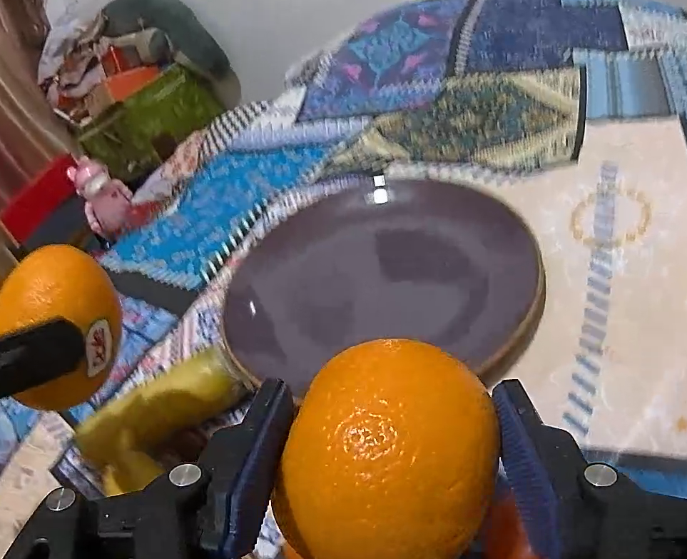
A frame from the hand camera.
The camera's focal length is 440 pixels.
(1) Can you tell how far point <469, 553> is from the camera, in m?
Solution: 0.147m.
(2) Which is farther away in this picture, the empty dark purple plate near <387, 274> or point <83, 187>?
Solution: Point <83, 187>.
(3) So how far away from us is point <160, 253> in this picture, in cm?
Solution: 40.7cm.
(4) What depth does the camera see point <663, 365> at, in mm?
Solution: 162mm.
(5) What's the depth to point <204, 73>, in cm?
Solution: 155.3cm.
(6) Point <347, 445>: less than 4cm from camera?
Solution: No.
